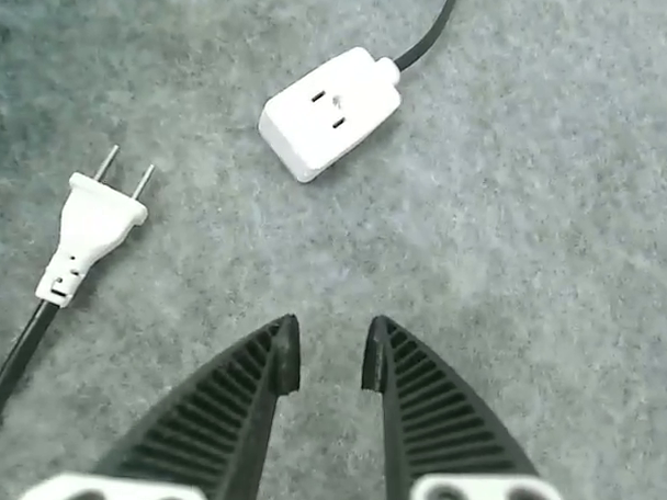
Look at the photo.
1. Please report how much more distance separates the camera from point 574,330 than from point 155,325. Use meters. A rough figure will do.
0.06m
2. Need the farther of point 546,217 and point 32,350 from the camera.
point 546,217
3. Find the distance between point 166,160 and the camera. Use meters. A rough figure will do.
0.18m
4. distance from camera to point 241,242, in meters? A rough figure will do.
0.18m
5. Camera-to-point 372,399 range, in meters? A rough figure will do.
0.18m
